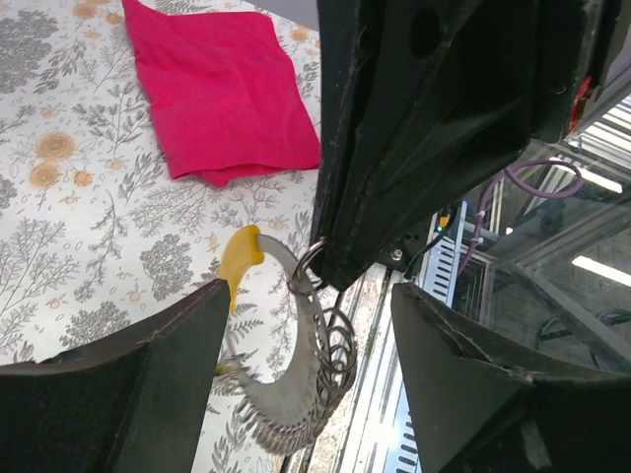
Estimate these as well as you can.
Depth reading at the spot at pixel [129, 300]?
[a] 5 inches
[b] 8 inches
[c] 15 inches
[c]
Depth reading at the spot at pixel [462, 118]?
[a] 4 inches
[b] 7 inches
[a]
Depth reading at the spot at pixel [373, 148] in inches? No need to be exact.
4 inches
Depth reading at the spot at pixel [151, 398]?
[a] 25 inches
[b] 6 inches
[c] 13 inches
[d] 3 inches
[d]
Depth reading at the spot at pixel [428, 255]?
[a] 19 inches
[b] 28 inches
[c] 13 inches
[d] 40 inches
[a]
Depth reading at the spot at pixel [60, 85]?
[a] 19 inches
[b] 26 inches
[a]
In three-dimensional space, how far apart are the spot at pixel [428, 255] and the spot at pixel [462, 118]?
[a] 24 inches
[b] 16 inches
[b]
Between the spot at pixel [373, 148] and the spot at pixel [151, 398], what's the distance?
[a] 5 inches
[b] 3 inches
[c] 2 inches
[b]
